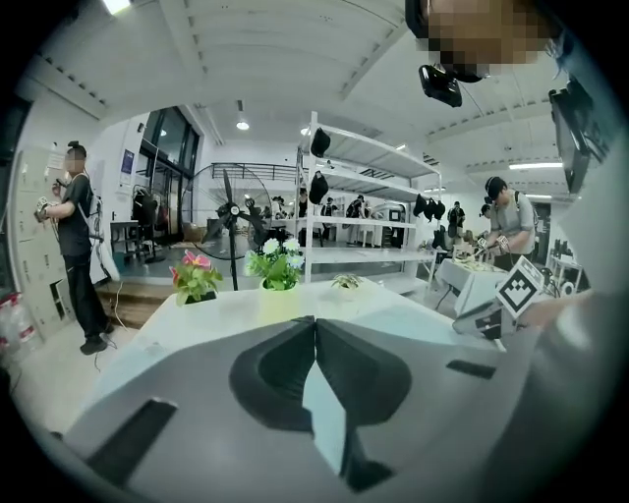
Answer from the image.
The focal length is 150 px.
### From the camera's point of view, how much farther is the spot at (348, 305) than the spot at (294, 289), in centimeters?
7.2 cm

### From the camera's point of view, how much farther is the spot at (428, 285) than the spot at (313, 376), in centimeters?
180.9 cm

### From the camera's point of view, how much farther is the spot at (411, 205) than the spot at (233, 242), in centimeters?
101.7 cm

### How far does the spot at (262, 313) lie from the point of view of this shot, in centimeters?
29.8 cm

